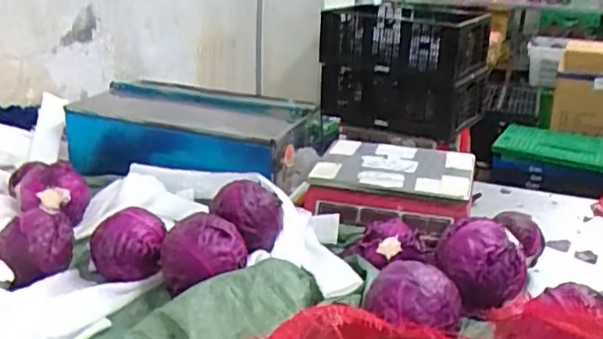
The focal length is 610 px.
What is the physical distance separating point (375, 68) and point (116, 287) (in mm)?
1852

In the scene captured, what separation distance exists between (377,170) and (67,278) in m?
0.58

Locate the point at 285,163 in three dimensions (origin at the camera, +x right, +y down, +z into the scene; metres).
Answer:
(-0.033, -0.012, 1.250)

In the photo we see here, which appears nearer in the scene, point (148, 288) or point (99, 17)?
point (148, 288)

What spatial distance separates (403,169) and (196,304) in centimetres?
51.1

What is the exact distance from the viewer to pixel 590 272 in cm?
109.3

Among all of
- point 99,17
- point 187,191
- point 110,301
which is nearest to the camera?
point 110,301

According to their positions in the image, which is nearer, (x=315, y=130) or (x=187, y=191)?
(x=187, y=191)

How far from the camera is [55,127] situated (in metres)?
1.56

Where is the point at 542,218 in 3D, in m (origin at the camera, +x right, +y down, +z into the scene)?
(0.498, 0.101, 1.252)

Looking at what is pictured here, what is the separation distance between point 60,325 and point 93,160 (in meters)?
0.73

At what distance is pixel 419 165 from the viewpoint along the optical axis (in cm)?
116.5

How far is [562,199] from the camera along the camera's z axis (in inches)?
50.49

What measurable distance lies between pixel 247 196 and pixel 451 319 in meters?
0.40

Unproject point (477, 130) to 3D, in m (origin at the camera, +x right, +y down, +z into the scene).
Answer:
(0.757, -0.170, 2.606)

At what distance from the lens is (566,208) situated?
4.079 ft

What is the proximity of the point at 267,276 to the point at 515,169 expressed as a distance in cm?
205.4

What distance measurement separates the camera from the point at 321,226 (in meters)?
1.15

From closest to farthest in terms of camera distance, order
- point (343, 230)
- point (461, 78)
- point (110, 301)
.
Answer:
1. point (110, 301)
2. point (343, 230)
3. point (461, 78)

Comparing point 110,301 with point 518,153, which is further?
point 518,153

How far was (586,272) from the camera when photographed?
109.3cm

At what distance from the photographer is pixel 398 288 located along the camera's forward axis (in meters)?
0.80

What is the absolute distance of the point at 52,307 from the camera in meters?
0.86
